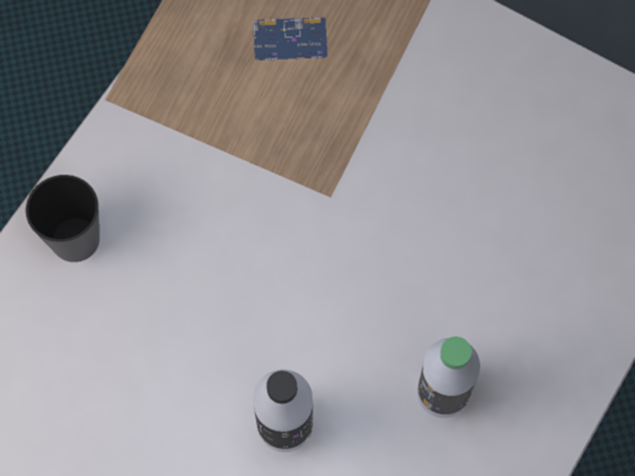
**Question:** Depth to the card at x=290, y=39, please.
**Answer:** 171cm

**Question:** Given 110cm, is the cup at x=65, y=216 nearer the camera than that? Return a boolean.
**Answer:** false

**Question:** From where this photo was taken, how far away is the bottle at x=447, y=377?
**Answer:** 144cm

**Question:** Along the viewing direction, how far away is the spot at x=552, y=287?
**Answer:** 160cm

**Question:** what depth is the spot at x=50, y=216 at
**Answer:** 160cm

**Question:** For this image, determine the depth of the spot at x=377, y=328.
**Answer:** 159cm

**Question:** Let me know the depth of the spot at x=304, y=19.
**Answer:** 172cm

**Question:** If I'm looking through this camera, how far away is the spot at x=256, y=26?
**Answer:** 172cm

